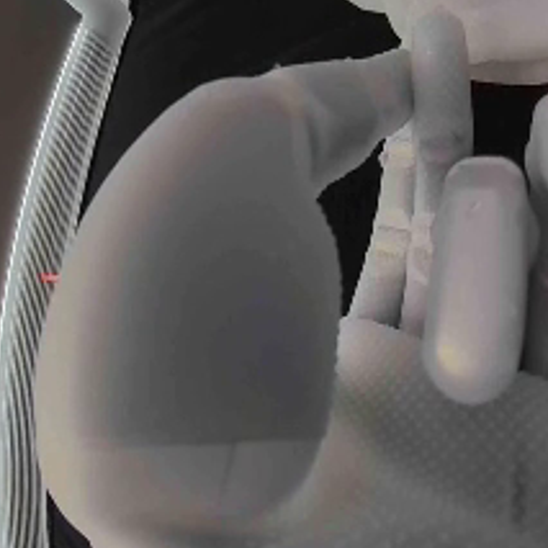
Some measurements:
Taking depth into account, what's the distance between point 91,34 and point 70,65? Roughly is fine. Reply in plain English. About 6 inches.
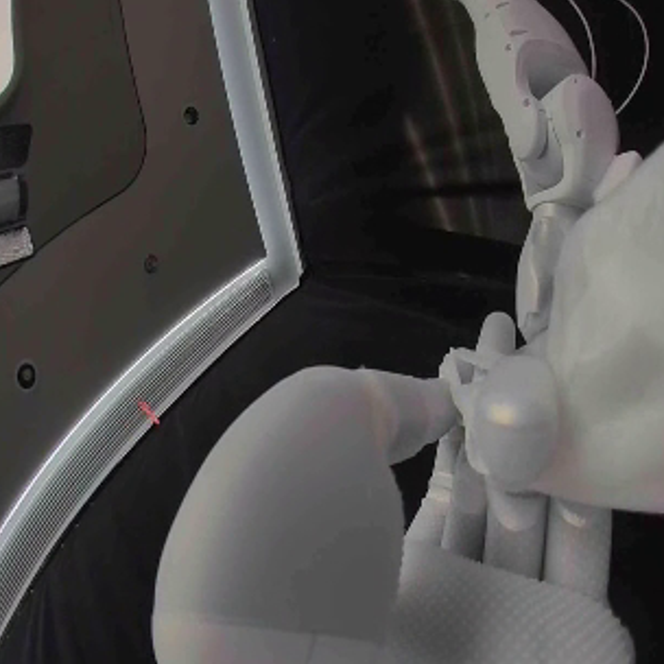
Taking depth into account, what's the distance between point 287,136 and point 416,108? Roughly is fine. Reply in plain English. About 28 inches.
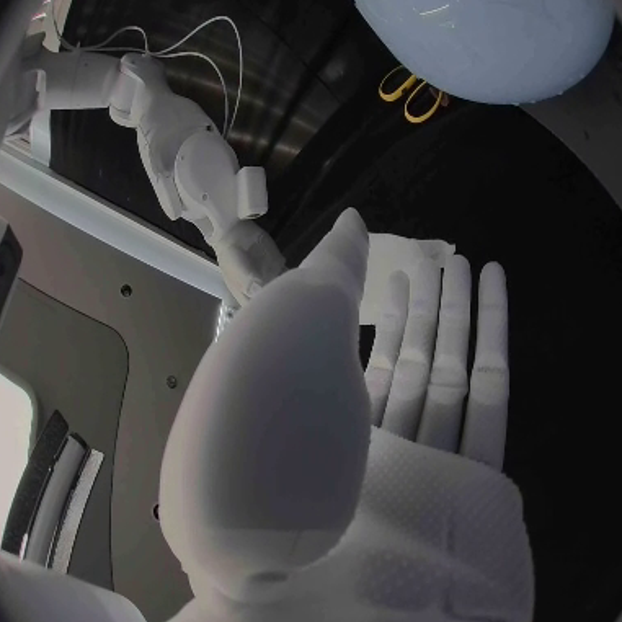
Taking depth into account, what's the distance between point 276,191 and point 371,102? Roughly is fine. Reply in plain English. About 27 inches.
